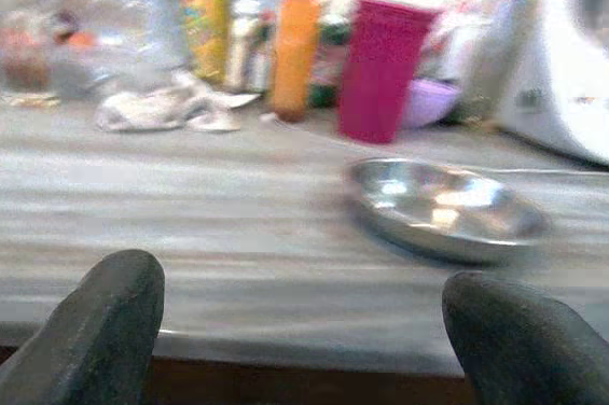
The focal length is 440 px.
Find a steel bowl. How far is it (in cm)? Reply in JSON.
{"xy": [448, 213], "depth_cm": 34.3}
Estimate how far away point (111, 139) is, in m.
0.42
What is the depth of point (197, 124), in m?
0.50
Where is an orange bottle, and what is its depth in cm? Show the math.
Location: (300, 12)
Opposite edges: (274, 54), (313, 59)
Size in pixels = sqrt((313 - 274)**2 + (59 - 54)**2) = 39 px
Physical size ~ 4.7 cm
Distance from the camera = focal length * physical size / size in pixels = 440 * 4.7 / 39 = 53.0 cm
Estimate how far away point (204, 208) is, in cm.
31.7
